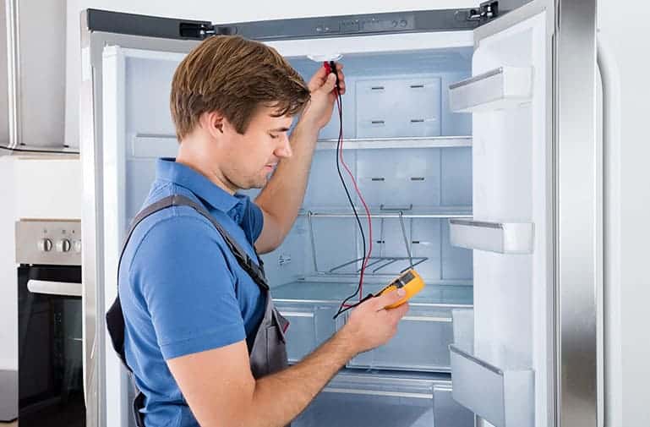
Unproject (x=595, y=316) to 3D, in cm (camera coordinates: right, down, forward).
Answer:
(46, 17, 123)

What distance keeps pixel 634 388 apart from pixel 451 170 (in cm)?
78

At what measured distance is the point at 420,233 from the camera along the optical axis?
7.18ft

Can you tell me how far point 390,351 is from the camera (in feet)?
7.02

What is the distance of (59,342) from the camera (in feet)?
8.09

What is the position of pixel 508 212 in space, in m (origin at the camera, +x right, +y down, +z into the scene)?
(0.37, 0.00, 1.47)

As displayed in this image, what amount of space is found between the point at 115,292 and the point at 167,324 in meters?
0.61

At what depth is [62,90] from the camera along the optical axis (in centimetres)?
209

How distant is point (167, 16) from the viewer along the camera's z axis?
98.0 inches

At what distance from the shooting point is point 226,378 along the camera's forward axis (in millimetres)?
1086

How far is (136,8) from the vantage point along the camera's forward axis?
255cm

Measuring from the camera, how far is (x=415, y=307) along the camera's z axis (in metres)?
1.91

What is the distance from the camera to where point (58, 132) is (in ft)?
6.39

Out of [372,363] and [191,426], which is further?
[372,363]

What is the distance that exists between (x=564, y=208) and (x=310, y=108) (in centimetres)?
68

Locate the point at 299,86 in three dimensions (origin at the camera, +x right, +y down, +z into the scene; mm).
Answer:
(-42, -211, 1216)

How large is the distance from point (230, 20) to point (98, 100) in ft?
2.97

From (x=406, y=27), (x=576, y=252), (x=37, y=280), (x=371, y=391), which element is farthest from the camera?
(x=37, y=280)

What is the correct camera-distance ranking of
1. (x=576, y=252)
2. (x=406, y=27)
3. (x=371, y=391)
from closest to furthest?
(x=576, y=252), (x=406, y=27), (x=371, y=391)

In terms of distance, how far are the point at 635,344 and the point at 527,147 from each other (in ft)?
2.82

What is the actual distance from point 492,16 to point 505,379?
2.35 feet

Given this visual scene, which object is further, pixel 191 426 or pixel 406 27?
pixel 406 27
